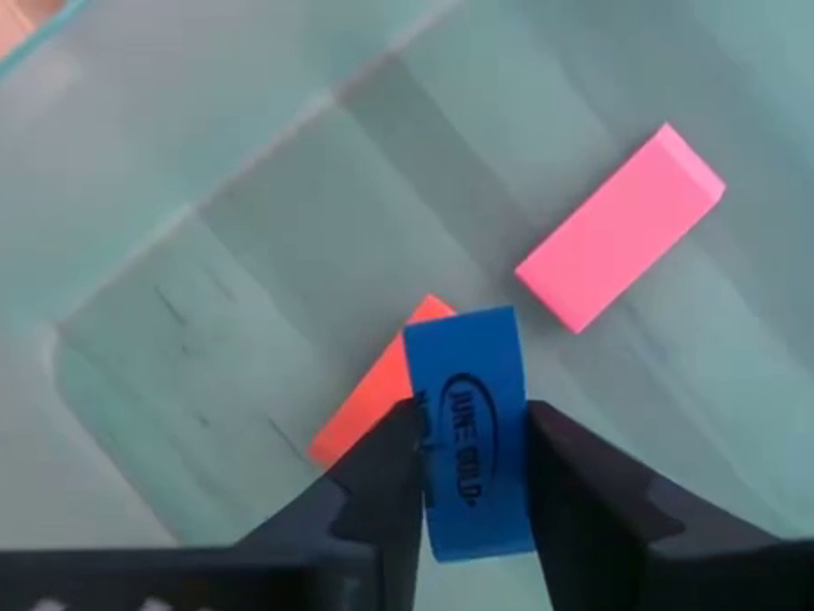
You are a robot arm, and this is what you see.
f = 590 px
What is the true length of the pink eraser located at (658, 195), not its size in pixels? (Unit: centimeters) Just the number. 4.9
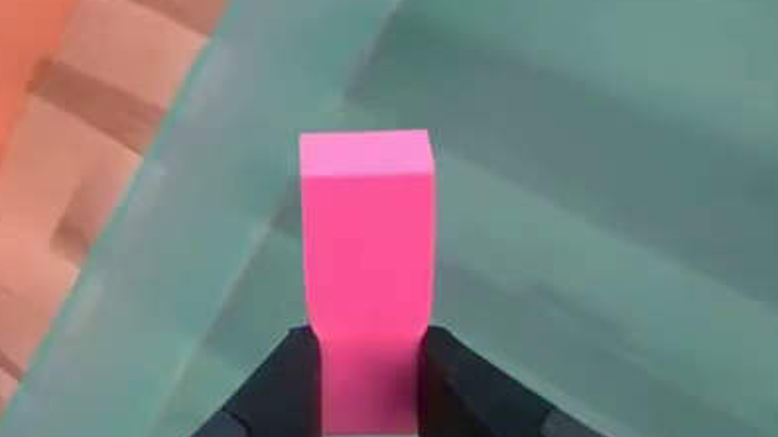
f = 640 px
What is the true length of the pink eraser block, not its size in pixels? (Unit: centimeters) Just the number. 4.8
